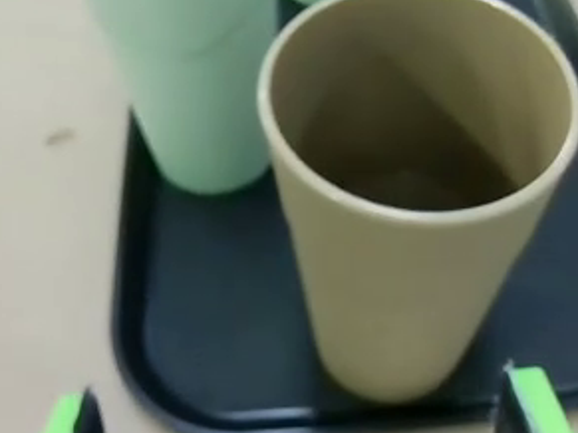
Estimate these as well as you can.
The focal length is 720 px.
What's the camera's distance to point (165,368), in meters?
Roughly 0.316 m.
Camera-to-point (247,46) range, in meters?
Roughly 0.284 m.
distance from camera to point (233,223), in meters?
Roughly 0.354 m.
